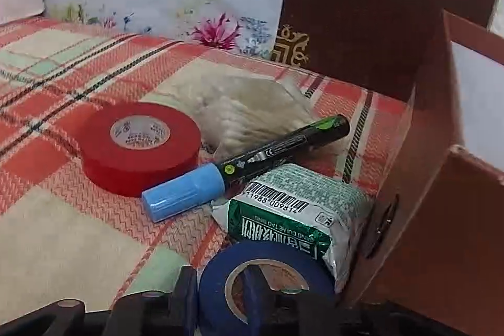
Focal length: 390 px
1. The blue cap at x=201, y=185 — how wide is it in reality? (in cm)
1.8 cm
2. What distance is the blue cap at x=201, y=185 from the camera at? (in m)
0.199 m
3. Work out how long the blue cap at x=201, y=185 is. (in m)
0.043 m
